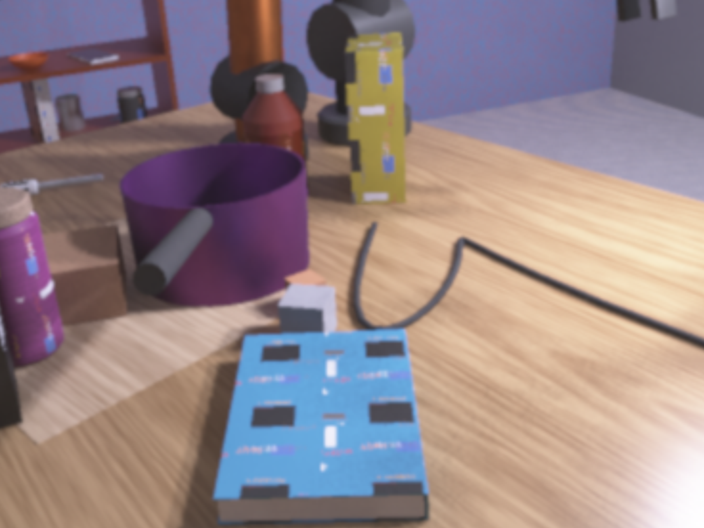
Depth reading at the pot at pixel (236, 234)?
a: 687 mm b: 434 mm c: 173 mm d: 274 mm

a

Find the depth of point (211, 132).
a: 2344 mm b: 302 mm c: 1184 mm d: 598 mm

c

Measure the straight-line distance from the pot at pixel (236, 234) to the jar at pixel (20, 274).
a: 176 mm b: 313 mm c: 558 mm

a

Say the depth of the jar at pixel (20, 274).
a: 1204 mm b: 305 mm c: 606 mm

c

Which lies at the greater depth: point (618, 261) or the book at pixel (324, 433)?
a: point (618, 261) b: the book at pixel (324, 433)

a

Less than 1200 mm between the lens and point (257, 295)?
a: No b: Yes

b

